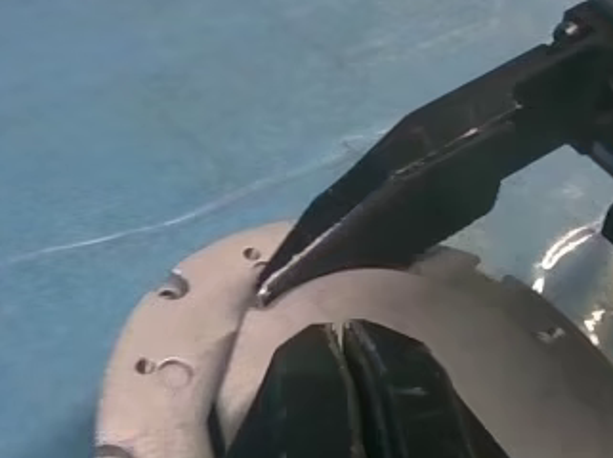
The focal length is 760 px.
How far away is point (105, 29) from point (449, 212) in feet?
0.569

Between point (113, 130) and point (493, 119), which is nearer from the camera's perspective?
point (493, 119)

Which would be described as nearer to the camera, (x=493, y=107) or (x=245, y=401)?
(x=245, y=401)

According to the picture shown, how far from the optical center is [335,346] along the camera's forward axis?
0.094 m

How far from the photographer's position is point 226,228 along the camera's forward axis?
20.3 centimetres

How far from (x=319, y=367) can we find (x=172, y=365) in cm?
3.9

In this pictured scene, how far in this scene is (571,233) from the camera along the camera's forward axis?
0.233 metres

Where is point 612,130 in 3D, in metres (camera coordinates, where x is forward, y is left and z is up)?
(0.146, -0.057, 0.018)

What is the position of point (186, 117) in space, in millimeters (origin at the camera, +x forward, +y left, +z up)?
(236, 38, 35)

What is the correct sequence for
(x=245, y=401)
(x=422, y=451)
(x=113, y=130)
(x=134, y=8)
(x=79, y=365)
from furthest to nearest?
(x=134, y=8), (x=113, y=130), (x=79, y=365), (x=245, y=401), (x=422, y=451)

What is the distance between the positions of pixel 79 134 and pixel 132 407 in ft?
0.421

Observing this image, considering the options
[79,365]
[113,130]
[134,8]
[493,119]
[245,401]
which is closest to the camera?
[245,401]

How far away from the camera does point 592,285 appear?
21.7 centimetres

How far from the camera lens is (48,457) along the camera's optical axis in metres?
0.143

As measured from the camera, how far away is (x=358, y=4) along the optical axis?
1.041 ft

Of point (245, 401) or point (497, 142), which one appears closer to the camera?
point (245, 401)

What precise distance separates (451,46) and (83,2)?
0.143 m

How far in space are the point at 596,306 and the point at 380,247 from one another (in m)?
0.107

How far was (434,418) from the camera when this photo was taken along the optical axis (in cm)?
7.3

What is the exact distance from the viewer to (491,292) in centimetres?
14.0

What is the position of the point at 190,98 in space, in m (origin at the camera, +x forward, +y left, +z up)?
(0.245, 0.038, 0.042)

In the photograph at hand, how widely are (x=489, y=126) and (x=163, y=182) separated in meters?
0.107

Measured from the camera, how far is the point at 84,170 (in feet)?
0.681
